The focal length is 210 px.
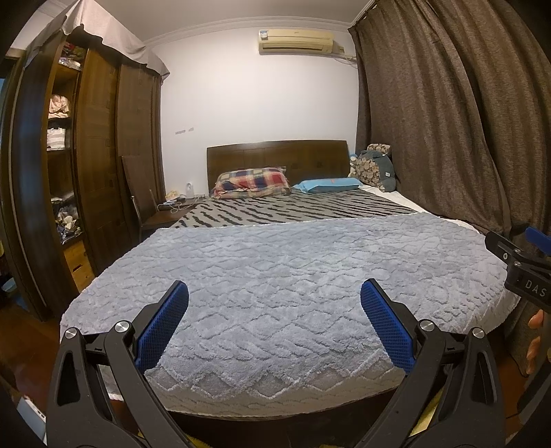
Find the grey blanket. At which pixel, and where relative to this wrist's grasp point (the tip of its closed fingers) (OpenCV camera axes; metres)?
(293, 276), offset (0.043, 0.102, 0.396)

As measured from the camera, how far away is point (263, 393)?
26.5cm

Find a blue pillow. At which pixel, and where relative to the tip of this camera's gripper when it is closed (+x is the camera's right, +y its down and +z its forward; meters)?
[327,185], offset (0.430, -0.342, 1.599)

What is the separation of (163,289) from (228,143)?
186.1cm

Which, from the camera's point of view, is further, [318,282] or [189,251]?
[189,251]

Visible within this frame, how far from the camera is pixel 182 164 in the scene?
6.748 ft

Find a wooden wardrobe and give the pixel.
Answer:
(96, 155)

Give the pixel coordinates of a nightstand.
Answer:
[185, 203]

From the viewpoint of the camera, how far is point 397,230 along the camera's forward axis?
77.0 cm

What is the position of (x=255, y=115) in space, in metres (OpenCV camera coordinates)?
(-0.216, -1.093, 1.972)

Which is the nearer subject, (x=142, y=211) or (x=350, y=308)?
(x=350, y=308)

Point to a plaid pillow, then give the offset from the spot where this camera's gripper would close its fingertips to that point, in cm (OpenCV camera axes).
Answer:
(253, 183), offset (-19.0, -36.0, 161.1)

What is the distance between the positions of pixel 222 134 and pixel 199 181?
21.50 inches

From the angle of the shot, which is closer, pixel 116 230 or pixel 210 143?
pixel 116 230

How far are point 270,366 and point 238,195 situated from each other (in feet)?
5.00

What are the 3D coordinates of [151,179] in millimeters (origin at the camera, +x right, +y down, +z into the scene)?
(-1270, -435, 1857)

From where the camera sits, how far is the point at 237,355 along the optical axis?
296 mm

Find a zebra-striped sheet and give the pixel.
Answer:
(296, 207)

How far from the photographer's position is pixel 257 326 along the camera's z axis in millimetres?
355

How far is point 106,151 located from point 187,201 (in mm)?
952

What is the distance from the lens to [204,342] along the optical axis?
314mm

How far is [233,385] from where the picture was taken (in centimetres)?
26.3

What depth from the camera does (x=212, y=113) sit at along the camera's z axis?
1.93 m
